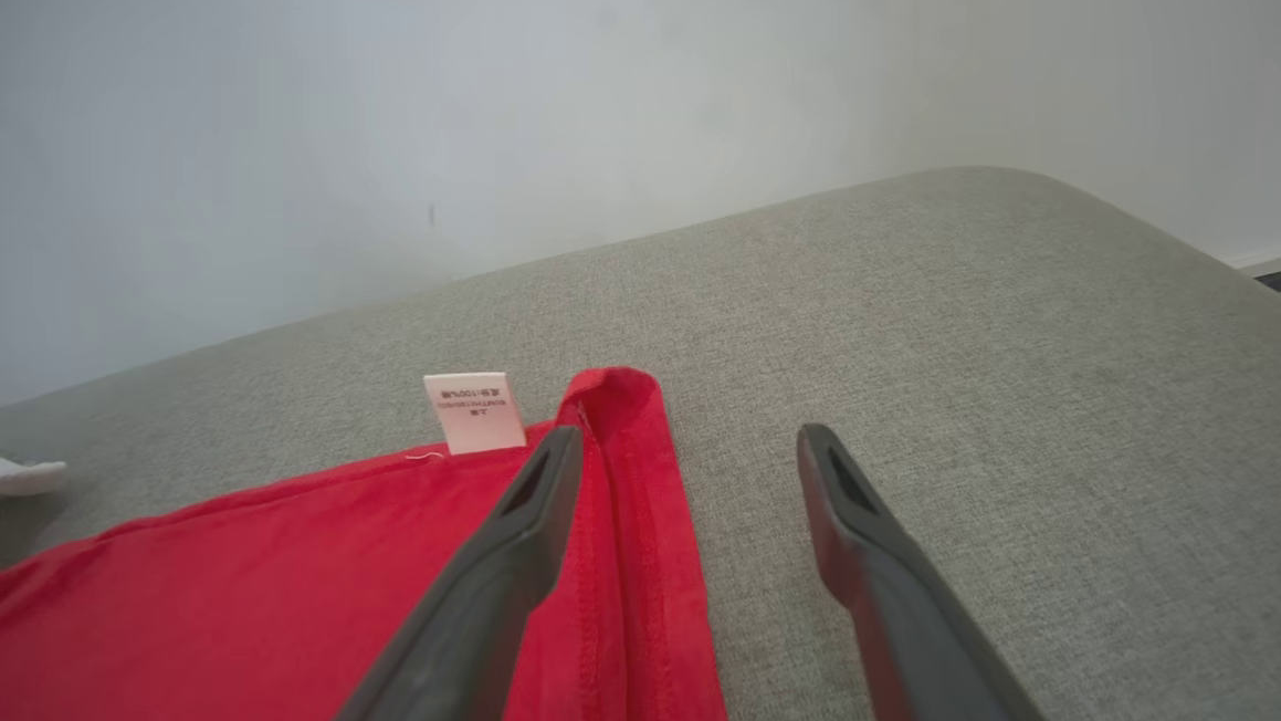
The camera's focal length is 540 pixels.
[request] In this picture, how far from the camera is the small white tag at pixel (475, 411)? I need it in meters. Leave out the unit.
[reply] 0.17
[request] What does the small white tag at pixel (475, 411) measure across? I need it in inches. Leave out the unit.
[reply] 1
